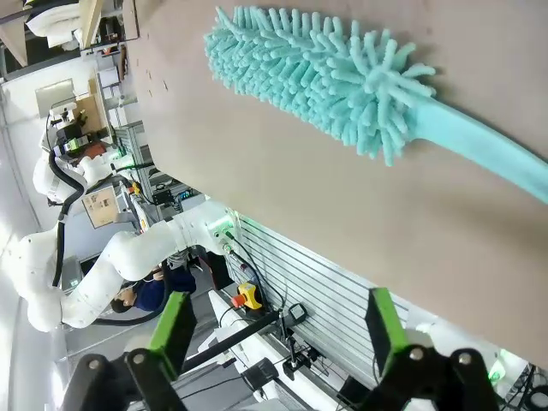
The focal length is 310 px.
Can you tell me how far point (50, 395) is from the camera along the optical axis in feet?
7.316

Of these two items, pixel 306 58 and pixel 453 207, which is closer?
pixel 453 207

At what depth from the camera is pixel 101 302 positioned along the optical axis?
826 mm

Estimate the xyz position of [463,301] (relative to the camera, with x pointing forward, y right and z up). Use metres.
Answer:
(0.252, 0.184, -0.087)

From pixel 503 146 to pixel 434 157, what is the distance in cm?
6.7

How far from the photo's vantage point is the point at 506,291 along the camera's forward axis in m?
0.209

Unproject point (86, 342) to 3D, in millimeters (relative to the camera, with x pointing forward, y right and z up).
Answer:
(3362, -2526, -1755)

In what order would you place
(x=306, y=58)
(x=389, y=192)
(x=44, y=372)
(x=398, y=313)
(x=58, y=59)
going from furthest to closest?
1. (x=58, y=59)
2. (x=44, y=372)
3. (x=398, y=313)
4. (x=389, y=192)
5. (x=306, y=58)

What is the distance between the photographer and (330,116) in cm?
26.0

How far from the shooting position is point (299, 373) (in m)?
0.792

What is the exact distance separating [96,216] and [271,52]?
3.110 meters

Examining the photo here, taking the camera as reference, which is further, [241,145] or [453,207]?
[241,145]

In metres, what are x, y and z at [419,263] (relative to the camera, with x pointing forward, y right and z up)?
(0.286, 0.147, -0.051)

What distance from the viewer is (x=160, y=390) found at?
77 mm

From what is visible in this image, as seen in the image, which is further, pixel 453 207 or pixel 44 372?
pixel 44 372

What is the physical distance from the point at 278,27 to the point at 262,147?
7.42 inches

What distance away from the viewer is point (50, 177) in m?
0.675

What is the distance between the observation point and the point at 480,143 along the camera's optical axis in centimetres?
18.5

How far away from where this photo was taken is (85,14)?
0.516 meters

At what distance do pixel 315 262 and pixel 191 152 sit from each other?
379 millimetres

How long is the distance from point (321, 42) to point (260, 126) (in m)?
0.191

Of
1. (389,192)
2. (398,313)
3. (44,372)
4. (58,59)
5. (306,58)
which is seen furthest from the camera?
(58,59)

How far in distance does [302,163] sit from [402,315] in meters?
0.347
